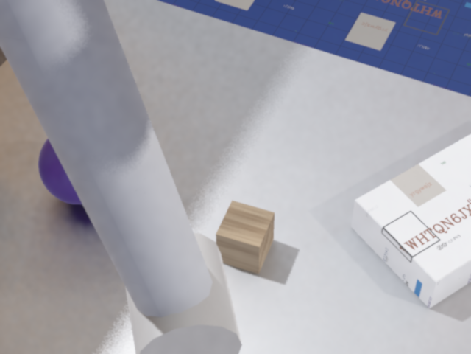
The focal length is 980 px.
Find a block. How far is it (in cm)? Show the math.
Location: (245, 236)
Opposite edges: (235, 266), (253, 206)
Size in the image = sqrt((253 - 235)**2 + (266 - 206)**2) = 63 px
True size ~ 5.0 cm
Distance from the camera = focal length * true size / size in the image = 980 * 5.0 / 63 = 77.8 cm
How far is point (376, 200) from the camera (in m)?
0.78
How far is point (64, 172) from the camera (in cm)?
78.2
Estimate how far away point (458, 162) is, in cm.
80.8
